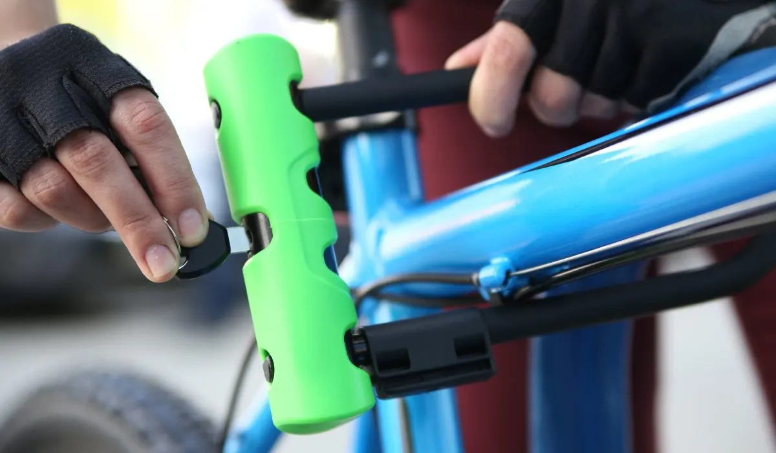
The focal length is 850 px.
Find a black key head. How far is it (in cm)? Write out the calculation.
Pixel: (205, 254)
Endpoints: (180, 278), (226, 232)
Size in the image = sqrt((226 - 180)^2 + (278 - 232)^2) = 65 px
Actual size: about 2.7 cm
Depth = focal length * actual size / size in the image = 850 * 2.7 / 65 = 35.3 cm
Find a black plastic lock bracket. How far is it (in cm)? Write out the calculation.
Pixel: (426, 353)
Endpoints: (353, 360), (489, 345)
Size in the image = sqrt((489 - 353)^2 + (360 - 345)^2) = 137 px
Actual size: about 5.8 cm
Depth = focal length * actual size / size in the image = 850 * 5.8 / 137 = 36.0 cm
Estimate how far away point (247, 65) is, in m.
0.371
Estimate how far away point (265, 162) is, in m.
0.358
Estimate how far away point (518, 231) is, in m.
0.376
